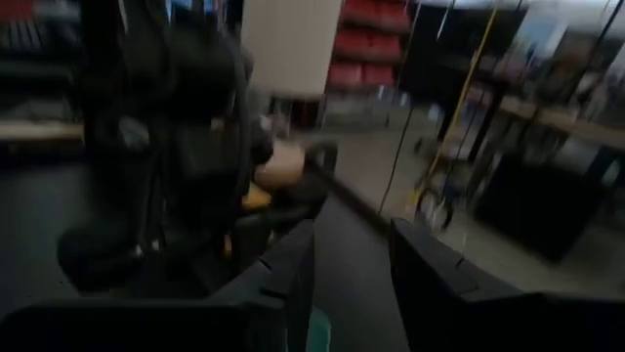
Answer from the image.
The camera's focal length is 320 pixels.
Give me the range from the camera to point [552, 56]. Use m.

2.72

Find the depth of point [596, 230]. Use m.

2.44

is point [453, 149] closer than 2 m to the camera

nope

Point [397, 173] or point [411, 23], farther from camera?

point [411, 23]

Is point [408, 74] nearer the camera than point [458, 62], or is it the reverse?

point [458, 62]

